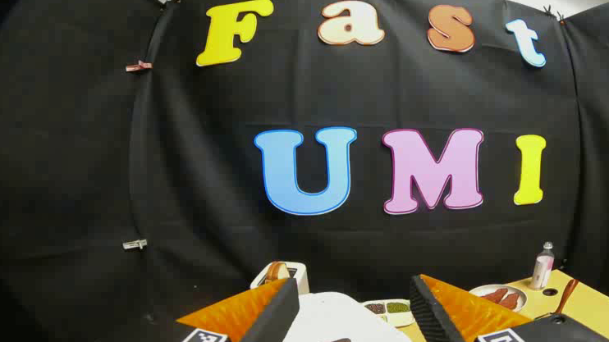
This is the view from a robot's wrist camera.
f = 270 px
From where the picture was taken, point (504,190) is about 28.2 in away.
Point (212,284) has a depth from the camera of 34.9 in.
Measured from the camera, the small bottle at (543,264) is 20.9 in away.
The distance from the camera to point (198,50) is 34.5 in.
Along the camera's viewing axis, point (166,98) is 34.6 in out.
Relative to the camera, point (156,125) sits at a depth of 34.8 in.
